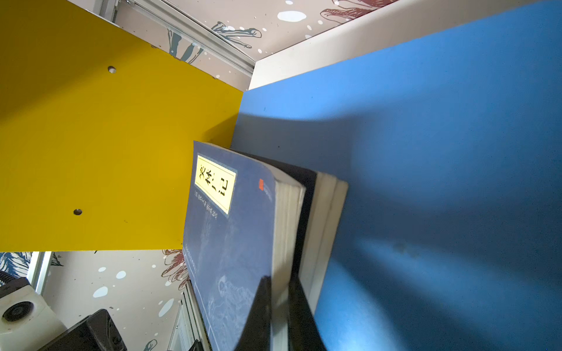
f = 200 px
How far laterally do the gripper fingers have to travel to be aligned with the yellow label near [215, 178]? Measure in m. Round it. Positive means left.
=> 0.05
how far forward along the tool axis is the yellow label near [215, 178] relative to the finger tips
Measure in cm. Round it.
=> 9
